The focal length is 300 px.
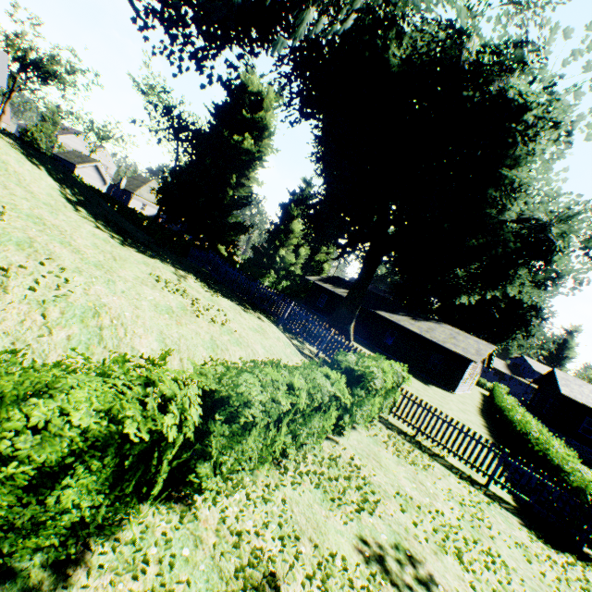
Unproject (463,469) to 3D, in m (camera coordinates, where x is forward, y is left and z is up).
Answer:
(10.41, -5.91, -6.10)

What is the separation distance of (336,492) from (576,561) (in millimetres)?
7494

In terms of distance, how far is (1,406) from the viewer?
81.8 inches

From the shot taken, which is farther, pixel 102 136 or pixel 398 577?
pixel 102 136

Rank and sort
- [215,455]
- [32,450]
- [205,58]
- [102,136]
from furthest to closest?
[102,136] → [205,58] → [215,455] → [32,450]

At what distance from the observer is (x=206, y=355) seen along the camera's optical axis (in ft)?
23.6

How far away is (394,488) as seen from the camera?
7.07 m

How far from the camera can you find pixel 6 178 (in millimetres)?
8766

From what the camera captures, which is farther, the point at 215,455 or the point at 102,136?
the point at 102,136

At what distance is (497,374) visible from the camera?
69812 mm

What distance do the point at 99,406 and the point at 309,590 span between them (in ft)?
11.7

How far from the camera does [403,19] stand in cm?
1526

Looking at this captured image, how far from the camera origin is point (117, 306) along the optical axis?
6125 millimetres

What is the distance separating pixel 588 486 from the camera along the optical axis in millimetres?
8930

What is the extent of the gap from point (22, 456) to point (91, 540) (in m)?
1.74

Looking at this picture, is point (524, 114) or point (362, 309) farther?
point (362, 309)

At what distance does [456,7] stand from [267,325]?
1076 centimetres

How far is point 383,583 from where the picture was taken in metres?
4.37

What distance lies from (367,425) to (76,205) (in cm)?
1312

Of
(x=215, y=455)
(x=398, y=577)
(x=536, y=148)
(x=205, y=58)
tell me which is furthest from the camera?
(x=205, y=58)

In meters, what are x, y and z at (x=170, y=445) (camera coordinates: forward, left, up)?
(3.40, 1.44, -1.72)

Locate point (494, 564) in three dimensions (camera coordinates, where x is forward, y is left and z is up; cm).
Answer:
(609, -408, -553)

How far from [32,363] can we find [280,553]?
394cm
